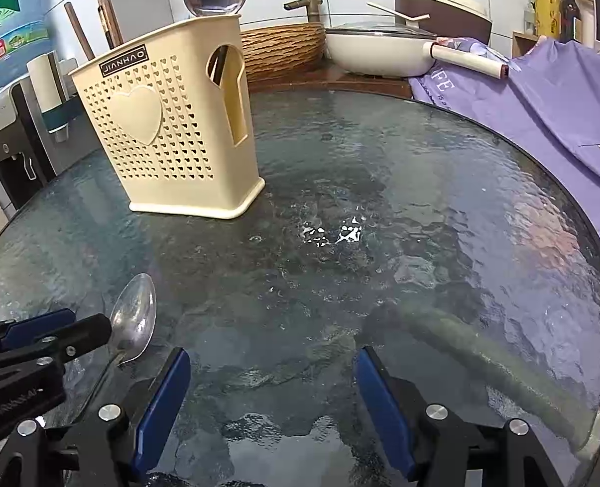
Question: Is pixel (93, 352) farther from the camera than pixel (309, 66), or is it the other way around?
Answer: The more distant is pixel (309, 66).

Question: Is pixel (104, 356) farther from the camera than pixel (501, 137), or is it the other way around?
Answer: The more distant is pixel (501, 137).

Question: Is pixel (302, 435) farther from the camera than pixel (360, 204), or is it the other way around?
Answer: The more distant is pixel (360, 204).

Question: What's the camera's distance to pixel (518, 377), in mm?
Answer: The camera is 122 millimetres from pixel (518, 377).

